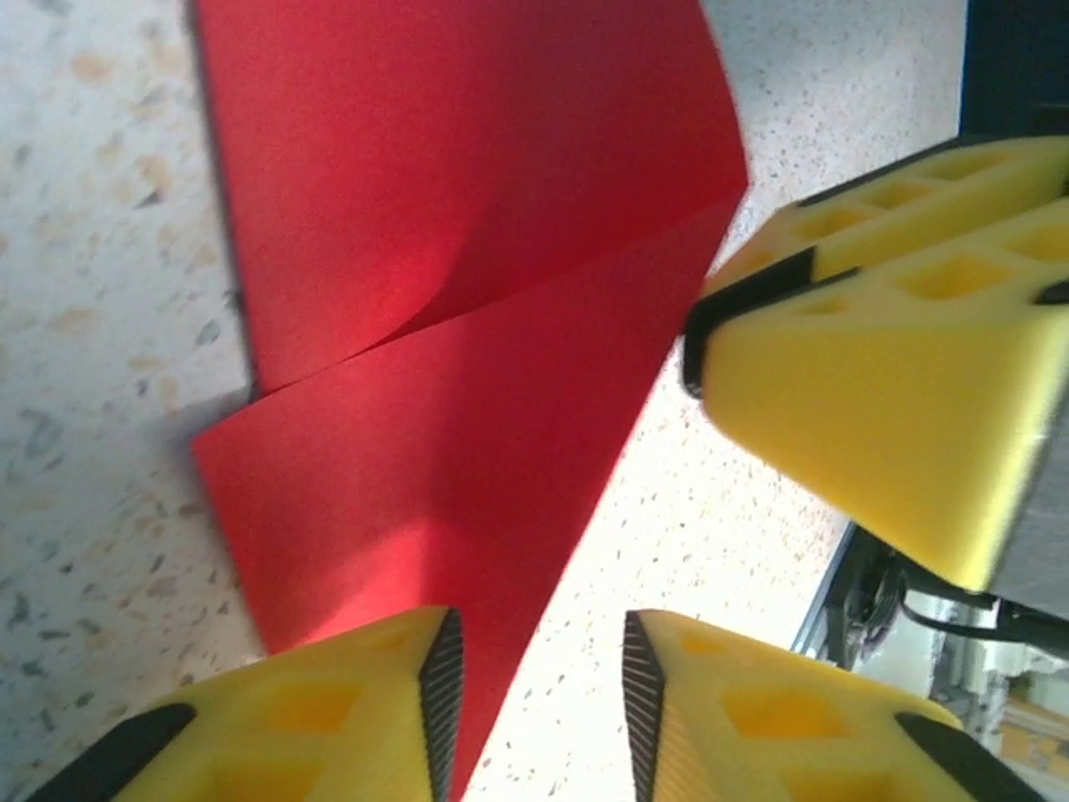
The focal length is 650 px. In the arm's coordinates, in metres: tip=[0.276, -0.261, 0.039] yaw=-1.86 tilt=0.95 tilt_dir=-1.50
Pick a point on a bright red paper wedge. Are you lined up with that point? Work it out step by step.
Bright red paper wedge: at (431, 157)
Where the gripper would land if lowered straight down: (413, 583)
Gap right in the picture ≈ 0.008 m
Gap up in the picture ≈ 0.070 m
Picture right, in the arm's axes = (cos(yaw), sin(yaw)) = (cos(-1.86), sin(-1.86)) = (-0.285, -0.958)
Picture up, in the arm's axes = (-sin(yaw), cos(yaw)) = (0.958, -0.285)
Move = gap right × picture right + gap up × picture up = 0.008 × (-0.285, -0.958) + 0.070 × (0.958, -0.285) = (0.065, -0.028) m
Goal = tip + move = (0.276, -0.261) + (0.065, -0.028) = (0.341, -0.289) m
Distance to move = √(0.065² + (-0.028)²) = 0.071 m
Lined up (within 0.02 m)? 0.071 ≥ 0.02, so no
